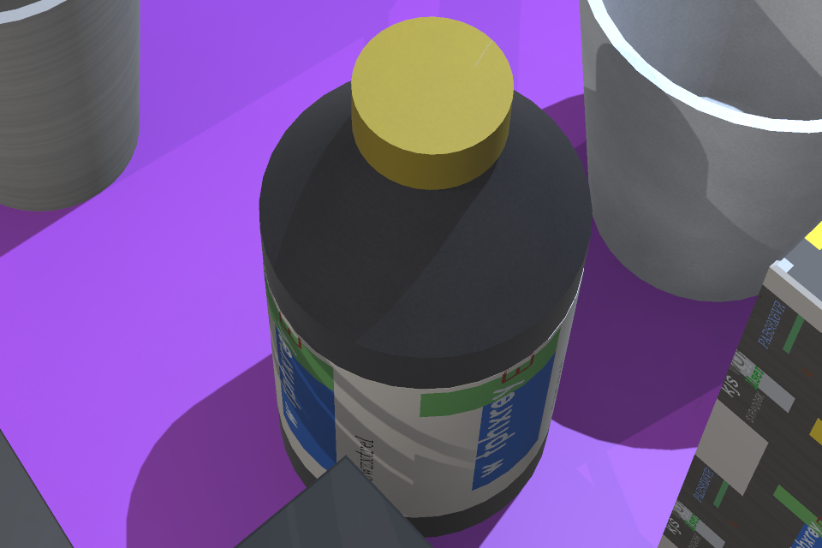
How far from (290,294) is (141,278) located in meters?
0.129

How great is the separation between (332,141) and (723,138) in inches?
3.53

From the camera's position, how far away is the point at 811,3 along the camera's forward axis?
49.7cm

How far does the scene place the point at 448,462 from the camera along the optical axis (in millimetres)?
439

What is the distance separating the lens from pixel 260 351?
504 mm

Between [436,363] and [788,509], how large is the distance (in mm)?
77

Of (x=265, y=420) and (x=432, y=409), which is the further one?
(x=265, y=420)

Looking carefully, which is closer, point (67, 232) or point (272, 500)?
point (272, 500)

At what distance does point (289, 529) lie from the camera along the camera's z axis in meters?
0.400

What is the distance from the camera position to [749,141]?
16.48 inches

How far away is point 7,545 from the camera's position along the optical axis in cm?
48.0

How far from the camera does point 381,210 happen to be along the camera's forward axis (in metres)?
0.375

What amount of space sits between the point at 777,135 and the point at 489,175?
0.074 meters

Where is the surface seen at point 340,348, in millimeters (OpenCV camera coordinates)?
(-14, 15, 394)

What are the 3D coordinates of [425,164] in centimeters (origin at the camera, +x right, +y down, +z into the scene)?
(0.3, -2.0, 35.9)

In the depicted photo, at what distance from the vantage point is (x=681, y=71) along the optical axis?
527 mm

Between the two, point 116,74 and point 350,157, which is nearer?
point 350,157
